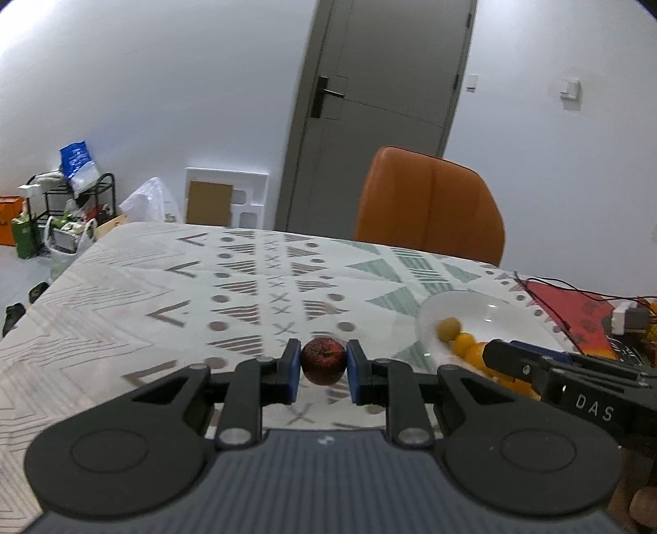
Camera-to-point at (221, 143) range? Answer: 56.9in.
How far from the camera would you say the red mat near (571, 312) is? Answer: 18.5in.
Of the table near (164, 288) and the small dark red fruit near (323, 360), which is a longer way from the camera? Answer: The table.
Give me the depth of the white bowl near (518, 316). Answer: 12.9in.
distance camera the point at (382, 365) Answer: 4.0in.
